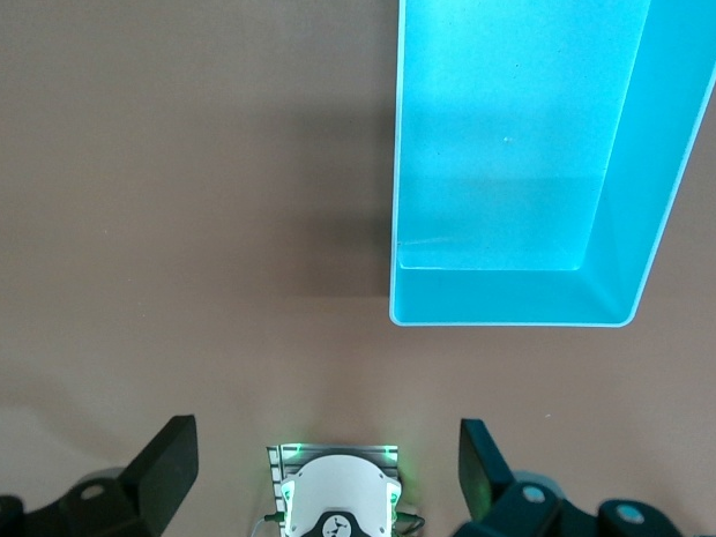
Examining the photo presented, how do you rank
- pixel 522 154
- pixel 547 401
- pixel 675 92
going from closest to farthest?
pixel 675 92, pixel 522 154, pixel 547 401

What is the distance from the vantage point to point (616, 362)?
1.946 ft

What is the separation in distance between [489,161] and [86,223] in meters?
0.453

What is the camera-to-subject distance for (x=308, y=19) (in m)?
0.408

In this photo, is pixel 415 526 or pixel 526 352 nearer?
pixel 526 352

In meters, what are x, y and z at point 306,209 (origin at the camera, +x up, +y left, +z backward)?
(0.065, 0.057, -0.495)

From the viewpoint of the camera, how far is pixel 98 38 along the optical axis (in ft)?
1.369

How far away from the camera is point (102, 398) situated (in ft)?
2.078

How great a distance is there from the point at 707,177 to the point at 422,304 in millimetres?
337

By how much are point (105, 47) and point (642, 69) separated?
0.506 meters

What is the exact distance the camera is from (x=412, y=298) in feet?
1.579

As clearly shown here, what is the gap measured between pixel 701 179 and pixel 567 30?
0.225 m

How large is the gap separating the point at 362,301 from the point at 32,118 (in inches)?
15.75

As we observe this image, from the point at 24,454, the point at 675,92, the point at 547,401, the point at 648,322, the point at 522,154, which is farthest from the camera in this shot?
the point at 24,454

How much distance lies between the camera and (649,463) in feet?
2.250

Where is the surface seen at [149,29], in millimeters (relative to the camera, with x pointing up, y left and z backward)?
(223, 194, -413)

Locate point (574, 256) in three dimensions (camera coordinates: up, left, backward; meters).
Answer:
(0.014, -0.254, -0.519)

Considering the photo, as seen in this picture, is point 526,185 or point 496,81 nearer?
point 496,81

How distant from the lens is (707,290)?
539 millimetres

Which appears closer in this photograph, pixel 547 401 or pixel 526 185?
pixel 526 185

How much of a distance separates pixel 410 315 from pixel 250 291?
0.207 meters

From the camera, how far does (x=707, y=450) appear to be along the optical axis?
672 mm

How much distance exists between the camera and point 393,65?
0.425 m
